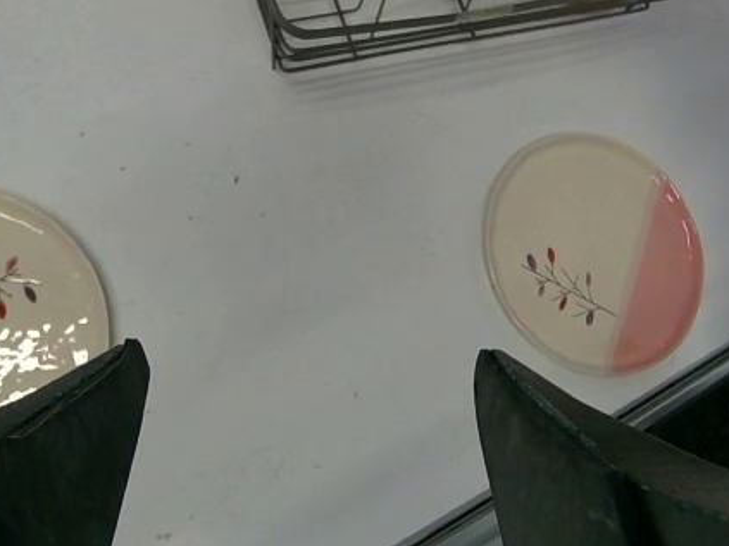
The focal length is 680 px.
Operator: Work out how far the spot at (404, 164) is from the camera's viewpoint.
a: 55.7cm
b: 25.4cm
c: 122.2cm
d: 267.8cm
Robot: a
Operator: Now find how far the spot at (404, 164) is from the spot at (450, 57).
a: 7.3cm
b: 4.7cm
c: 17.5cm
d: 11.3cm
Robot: d
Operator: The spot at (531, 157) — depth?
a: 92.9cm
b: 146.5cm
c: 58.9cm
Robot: c
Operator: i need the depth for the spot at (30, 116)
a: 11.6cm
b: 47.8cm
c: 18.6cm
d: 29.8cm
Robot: b
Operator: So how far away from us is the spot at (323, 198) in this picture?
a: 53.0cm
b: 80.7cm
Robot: a
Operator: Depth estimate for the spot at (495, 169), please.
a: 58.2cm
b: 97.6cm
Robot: a
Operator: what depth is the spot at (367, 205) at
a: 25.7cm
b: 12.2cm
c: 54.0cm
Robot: c
